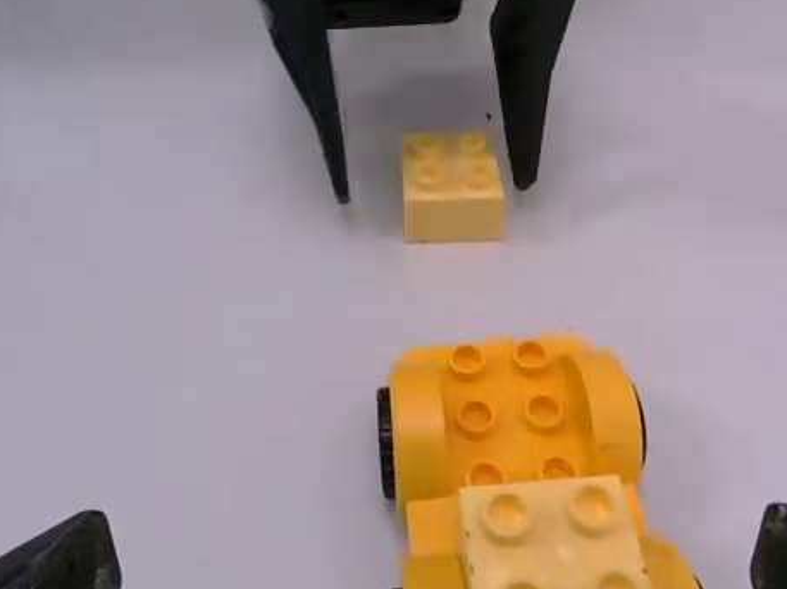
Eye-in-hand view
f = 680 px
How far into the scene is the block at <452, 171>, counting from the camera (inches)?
8.6 inches, roughly.
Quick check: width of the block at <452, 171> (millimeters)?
It's about 31 millimeters across.
